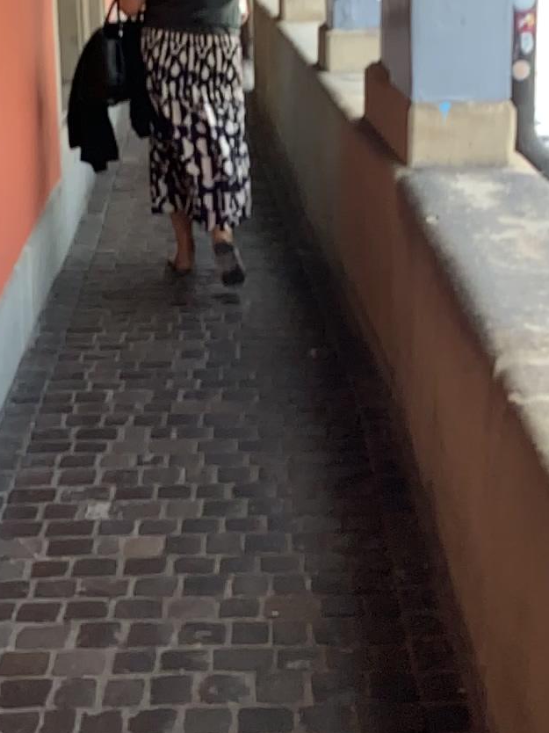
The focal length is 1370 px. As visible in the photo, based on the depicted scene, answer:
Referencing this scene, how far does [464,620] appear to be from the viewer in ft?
8.20

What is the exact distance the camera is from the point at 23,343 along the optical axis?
14.3 ft

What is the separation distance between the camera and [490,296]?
2699 millimetres

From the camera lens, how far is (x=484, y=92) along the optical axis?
12.5 ft

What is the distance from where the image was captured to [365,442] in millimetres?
3707

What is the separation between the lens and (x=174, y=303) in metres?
4.85

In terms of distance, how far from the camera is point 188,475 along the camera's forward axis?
11.6 feet

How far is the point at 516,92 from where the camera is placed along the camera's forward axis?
157 inches

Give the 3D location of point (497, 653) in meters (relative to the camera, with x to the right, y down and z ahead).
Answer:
(0.35, 0.45, 2.24)

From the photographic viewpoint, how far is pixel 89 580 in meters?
3.01
